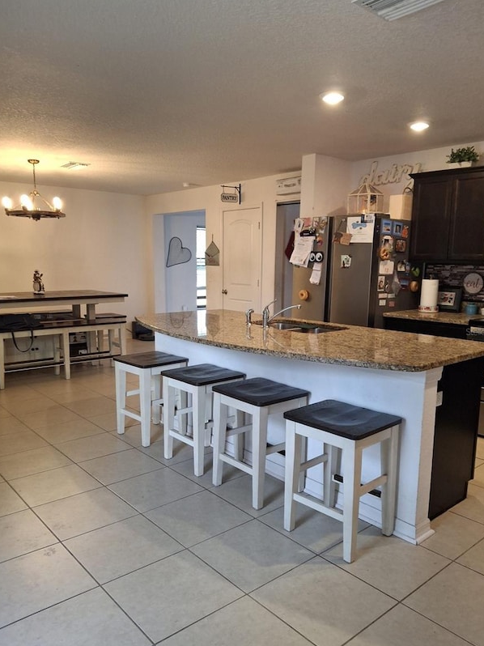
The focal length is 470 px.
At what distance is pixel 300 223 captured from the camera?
4778 millimetres

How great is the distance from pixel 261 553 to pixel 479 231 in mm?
3223

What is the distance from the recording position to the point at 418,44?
234 cm

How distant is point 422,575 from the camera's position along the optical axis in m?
1.99

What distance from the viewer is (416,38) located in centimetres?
228

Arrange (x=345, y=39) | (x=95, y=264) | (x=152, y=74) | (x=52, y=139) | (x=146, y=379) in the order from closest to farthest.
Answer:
1. (x=345, y=39)
2. (x=152, y=74)
3. (x=146, y=379)
4. (x=52, y=139)
5. (x=95, y=264)

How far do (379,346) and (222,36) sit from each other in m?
1.72

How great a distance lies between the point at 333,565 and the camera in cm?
206

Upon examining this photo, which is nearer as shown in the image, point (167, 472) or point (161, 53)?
point (161, 53)

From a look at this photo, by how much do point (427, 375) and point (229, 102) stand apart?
7.40ft

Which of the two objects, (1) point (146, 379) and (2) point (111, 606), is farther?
(1) point (146, 379)

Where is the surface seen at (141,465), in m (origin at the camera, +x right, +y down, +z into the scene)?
(-0.66, 0.94, 3.06)

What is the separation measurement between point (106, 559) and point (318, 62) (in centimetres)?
272

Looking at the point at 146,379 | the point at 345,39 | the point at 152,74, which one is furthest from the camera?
the point at 146,379

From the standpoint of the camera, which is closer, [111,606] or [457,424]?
[111,606]

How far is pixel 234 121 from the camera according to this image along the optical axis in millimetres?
3663

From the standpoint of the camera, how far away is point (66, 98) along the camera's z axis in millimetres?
3198

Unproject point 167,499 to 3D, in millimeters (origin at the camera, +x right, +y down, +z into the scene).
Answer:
(-422, 998, 2614)

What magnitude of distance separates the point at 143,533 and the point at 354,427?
1.17 meters

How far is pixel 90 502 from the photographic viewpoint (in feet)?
8.54

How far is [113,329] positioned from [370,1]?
4.69m

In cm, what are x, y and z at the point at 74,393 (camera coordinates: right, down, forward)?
(-171, 72, 477)

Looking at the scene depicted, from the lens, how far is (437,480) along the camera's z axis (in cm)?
243
